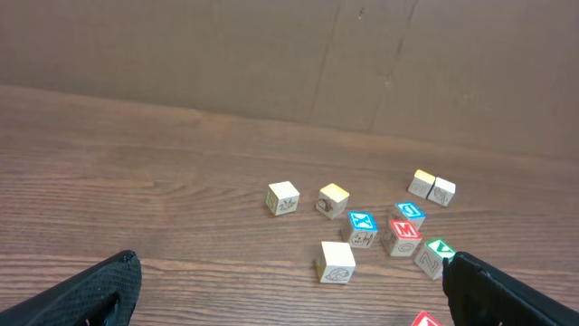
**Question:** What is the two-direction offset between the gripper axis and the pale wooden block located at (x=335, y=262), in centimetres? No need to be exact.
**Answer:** right 4 centimetres / down 14 centimetres

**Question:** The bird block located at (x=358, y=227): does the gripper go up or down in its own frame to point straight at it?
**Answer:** down

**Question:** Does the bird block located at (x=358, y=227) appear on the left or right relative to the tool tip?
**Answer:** right

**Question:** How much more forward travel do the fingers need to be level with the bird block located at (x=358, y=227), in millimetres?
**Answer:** ~200 millimetres

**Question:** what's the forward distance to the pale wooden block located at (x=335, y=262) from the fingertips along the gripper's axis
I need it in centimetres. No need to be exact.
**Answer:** ~14 centimetres

